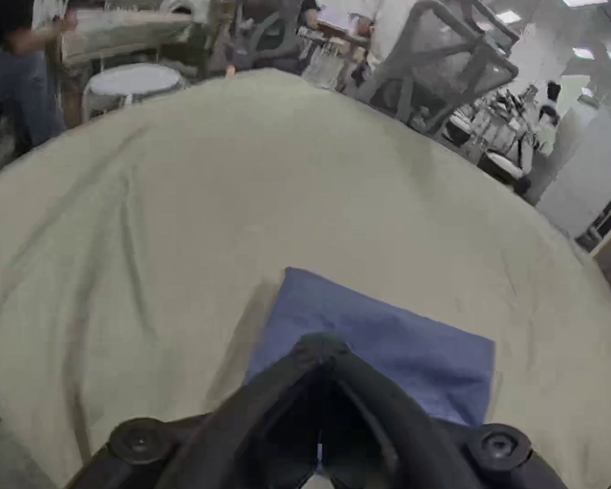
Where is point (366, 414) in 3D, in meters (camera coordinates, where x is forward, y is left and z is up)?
(0.065, -0.017, -0.051)

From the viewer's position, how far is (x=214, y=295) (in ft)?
0.76

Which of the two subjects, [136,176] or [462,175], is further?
[462,175]

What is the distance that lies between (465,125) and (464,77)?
10.044 feet

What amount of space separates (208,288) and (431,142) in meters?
0.95

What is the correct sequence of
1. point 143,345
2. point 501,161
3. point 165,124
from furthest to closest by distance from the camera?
point 501,161, point 165,124, point 143,345

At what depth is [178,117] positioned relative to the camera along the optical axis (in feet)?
1.41

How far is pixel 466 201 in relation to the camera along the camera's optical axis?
1.891 feet

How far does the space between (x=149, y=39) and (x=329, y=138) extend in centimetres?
127.2

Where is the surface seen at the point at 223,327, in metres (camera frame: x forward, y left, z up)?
(0.214, 0.072, -0.073)

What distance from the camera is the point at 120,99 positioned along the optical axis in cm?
52.4

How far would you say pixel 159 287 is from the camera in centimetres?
21.6

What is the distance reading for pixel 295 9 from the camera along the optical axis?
93.9 cm

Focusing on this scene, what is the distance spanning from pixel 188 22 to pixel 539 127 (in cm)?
338.6

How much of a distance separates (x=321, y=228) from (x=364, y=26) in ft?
3.79

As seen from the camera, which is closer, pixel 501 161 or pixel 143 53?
pixel 143 53

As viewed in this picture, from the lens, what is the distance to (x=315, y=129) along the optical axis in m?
0.56

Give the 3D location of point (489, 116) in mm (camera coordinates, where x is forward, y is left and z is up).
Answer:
(2773, -2630, 1814)

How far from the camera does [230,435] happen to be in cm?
5.5

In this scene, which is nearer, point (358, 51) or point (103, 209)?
point (103, 209)

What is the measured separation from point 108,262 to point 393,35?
3.835ft

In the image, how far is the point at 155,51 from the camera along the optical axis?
1.07 metres

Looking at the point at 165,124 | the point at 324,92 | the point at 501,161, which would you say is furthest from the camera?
the point at 501,161
